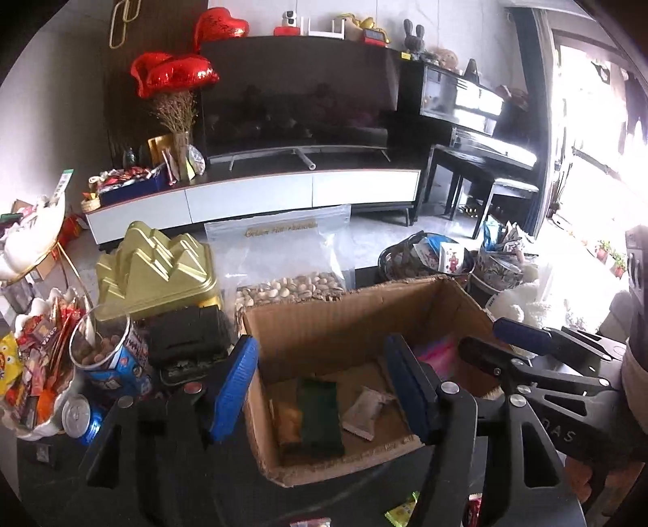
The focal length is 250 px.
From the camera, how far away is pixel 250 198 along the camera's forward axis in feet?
3.785

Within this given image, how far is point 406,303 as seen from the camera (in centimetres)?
26.3

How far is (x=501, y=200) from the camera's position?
5.733ft

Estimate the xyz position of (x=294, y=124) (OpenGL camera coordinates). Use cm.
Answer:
(-15.2, 87.4, -124.4)

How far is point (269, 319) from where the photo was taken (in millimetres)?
223

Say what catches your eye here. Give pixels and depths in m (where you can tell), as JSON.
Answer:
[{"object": "green packet", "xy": [318, 416], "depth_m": 0.257}, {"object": "dark desk", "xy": [270, 503]}]

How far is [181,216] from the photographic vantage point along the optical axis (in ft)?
3.561

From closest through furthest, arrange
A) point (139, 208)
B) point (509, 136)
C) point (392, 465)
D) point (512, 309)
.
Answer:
point (392, 465) < point (512, 309) < point (139, 208) < point (509, 136)

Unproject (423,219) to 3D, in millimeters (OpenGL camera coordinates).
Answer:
(732, 405, -1649)

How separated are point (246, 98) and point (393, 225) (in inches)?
46.60

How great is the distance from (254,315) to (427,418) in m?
0.178

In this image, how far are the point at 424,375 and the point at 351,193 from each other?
1311 mm

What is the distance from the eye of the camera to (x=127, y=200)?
3.037 feet

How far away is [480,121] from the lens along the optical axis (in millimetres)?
1328

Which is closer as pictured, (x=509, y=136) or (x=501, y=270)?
(x=501, y=270)

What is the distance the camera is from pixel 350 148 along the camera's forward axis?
4.695ft

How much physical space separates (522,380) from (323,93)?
153.5 centimetres

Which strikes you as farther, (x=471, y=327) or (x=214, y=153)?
(x=214, y=153)
